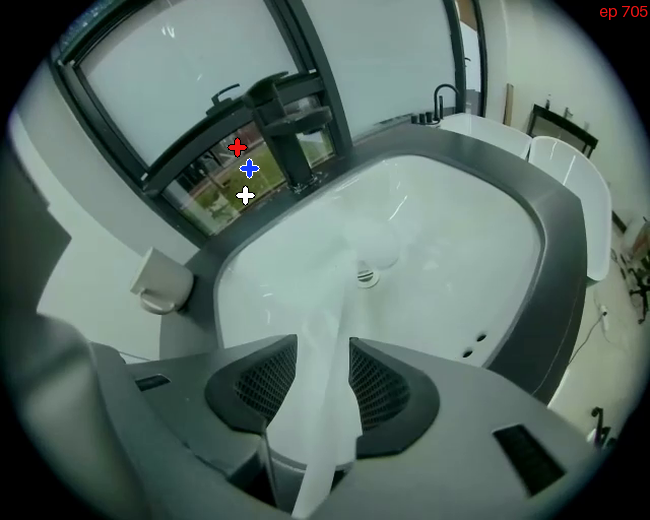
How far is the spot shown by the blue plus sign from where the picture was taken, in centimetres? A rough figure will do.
74
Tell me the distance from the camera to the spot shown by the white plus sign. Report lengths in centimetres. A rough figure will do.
83
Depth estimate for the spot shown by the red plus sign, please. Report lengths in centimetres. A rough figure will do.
64
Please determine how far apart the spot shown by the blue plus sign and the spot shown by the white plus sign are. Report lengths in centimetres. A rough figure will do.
17
